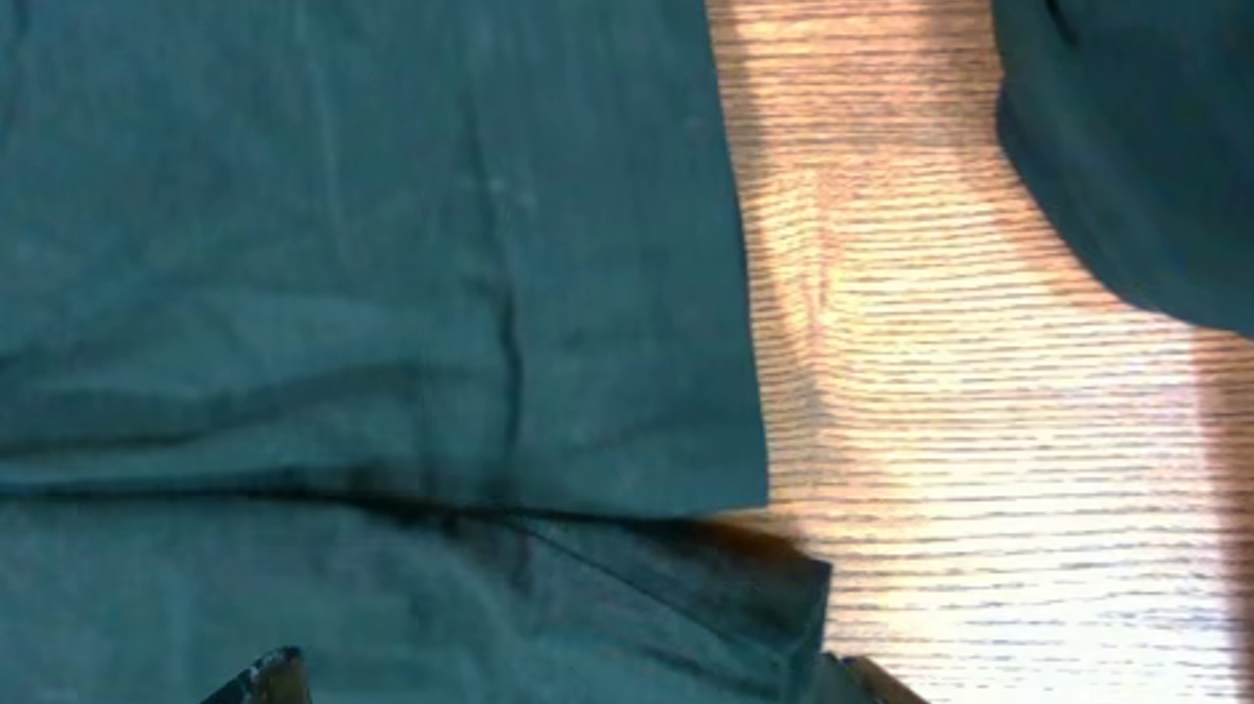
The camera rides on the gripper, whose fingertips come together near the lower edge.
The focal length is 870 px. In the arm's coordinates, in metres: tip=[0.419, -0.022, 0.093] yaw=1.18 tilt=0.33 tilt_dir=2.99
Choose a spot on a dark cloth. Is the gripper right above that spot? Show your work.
Dark cloth: pixel (1220, 102)
Where the gripper would land: (620, 487)
Offset right in the image ≈ 0.108 m
Offset up in the image ≈ 0.079 m
Image right, in the arm's axes = (cos(yaw), sin(yaw)) = (cos(1.18), sin(1.18)) = (0.381, 0.925)
Image up, in the arm's axes = (-sin(yaw), cos(yaw)) = (-0.925, 0.381)
Move = offset right × image right + offset up × image up = 0.108 × (0.381, 0.925) + 0.079 × (-0.925, 0.381) = (-0.032, 0.130) m
Goal = tip + move = (0.419, -0.022) + (-0.032, 0.130) = (0.387, 0.108) m
Length of the move = √((-0.032)² + 0.130²) = 0.134 m
Lined up (within 0.02 m)? 0.134 ≥ 0.02, so no
